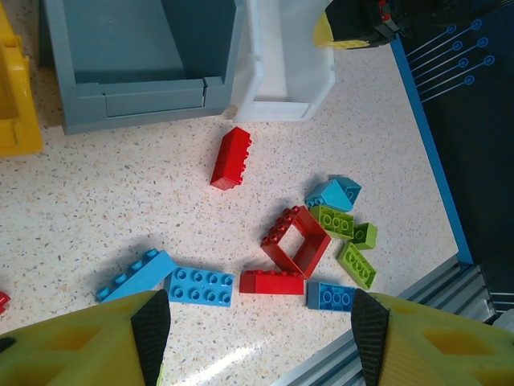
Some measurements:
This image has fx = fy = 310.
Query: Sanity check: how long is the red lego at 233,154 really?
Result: 0.070m
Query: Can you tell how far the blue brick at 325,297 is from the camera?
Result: 0.379m
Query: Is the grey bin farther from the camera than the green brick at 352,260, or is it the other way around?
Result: the green brick
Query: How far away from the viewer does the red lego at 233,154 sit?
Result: 0.333m
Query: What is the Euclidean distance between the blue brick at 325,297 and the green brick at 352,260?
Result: 0.076m
